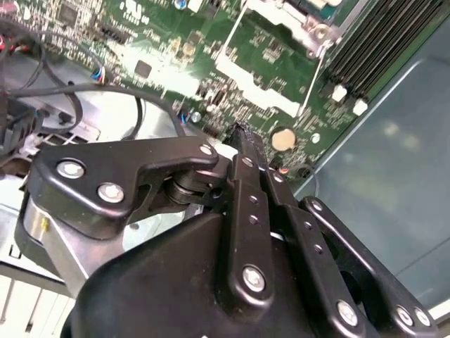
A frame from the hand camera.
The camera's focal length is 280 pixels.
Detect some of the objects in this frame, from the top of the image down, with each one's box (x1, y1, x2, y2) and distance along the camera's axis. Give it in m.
green motherboard: [15, 0, 448, 177], 0.188 m
black cable: [0, 16, 104, 68], 0.192 m
black cable: [19, 44, 46, 89], 0.199 m
black cable: [41, 59, 84, 134], 0.209 m
black cable: [6, 83, 186, 136], 0.209 m
black cable: [122, 96, 143, 140], 0.243 m
black cable: [290, 163, 319, 197], 0.234 m

